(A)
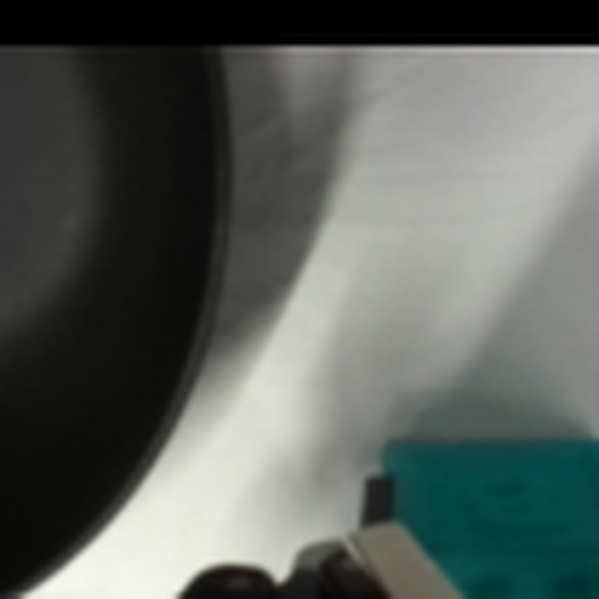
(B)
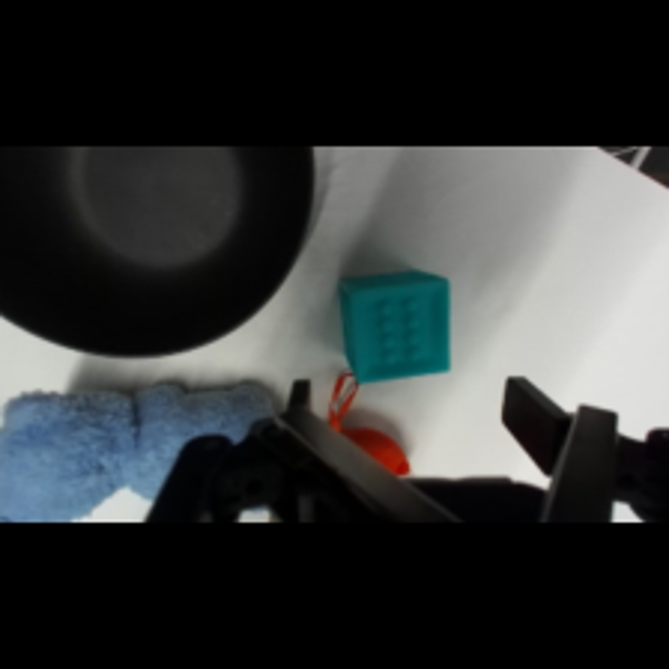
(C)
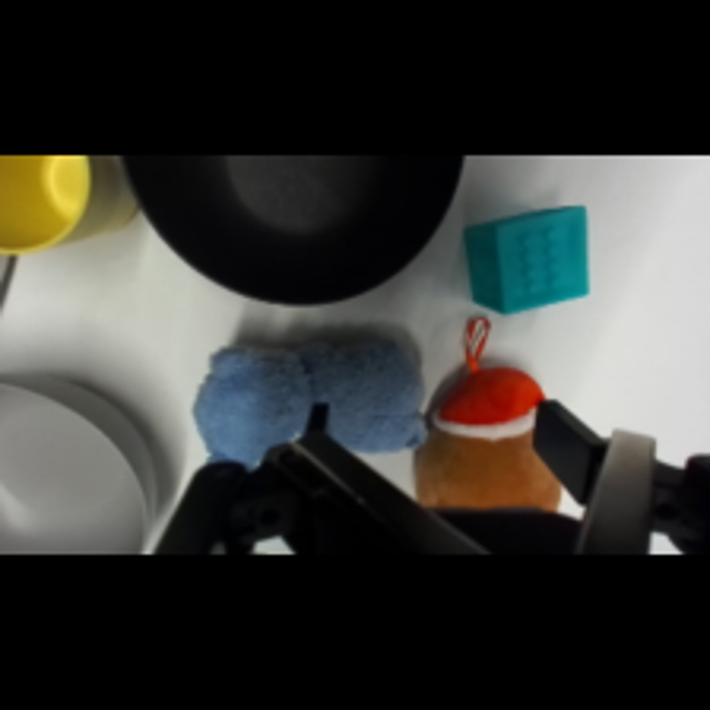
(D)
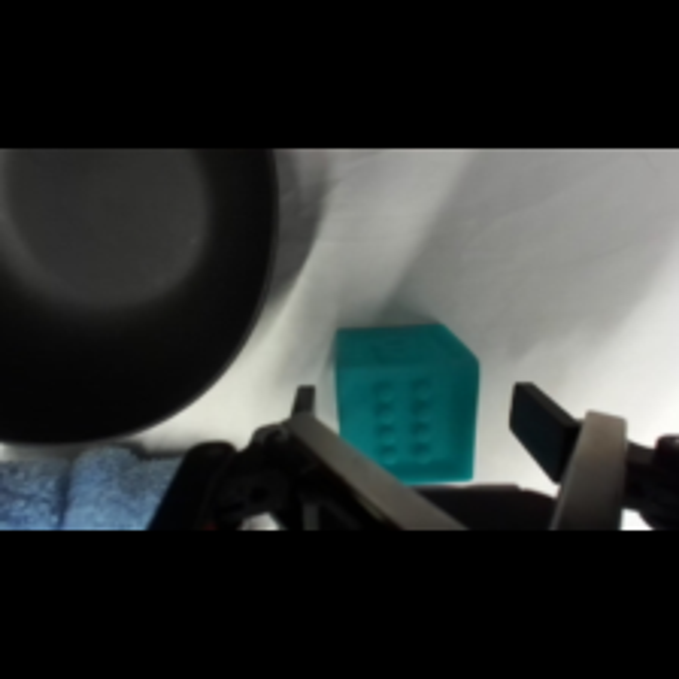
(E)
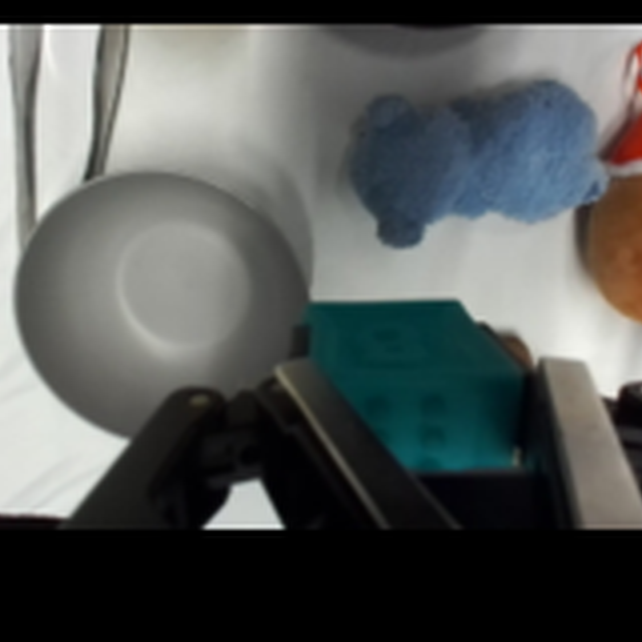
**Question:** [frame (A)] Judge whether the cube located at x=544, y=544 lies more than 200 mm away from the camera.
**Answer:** Nope

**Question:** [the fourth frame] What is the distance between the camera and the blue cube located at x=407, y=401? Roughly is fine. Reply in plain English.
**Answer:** It's roughly 138 mm from the lens.

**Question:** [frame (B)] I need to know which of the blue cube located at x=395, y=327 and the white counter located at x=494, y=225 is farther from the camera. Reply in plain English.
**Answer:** The white counter is the farther one.

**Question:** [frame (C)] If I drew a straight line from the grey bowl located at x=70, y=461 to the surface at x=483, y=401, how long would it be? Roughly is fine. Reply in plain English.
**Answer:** Roughly 300 mm.

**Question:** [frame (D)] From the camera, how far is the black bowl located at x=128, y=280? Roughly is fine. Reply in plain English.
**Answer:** 173 mm from the camera.

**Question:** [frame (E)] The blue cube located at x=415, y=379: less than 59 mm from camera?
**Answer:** Nope

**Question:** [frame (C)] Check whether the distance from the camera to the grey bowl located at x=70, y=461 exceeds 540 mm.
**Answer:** Nope

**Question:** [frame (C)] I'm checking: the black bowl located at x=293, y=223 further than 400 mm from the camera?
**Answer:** Nope

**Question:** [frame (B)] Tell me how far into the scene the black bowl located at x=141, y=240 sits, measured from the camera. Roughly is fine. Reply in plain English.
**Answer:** 217 mm, roughly.

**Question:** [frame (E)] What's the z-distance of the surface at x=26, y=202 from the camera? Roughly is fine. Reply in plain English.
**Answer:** It's about 309 mm away.

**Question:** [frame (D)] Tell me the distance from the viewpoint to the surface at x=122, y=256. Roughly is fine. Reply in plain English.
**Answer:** 170 mm.

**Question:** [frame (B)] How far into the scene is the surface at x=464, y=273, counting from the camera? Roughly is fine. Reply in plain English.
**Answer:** Looks like 246 mm.

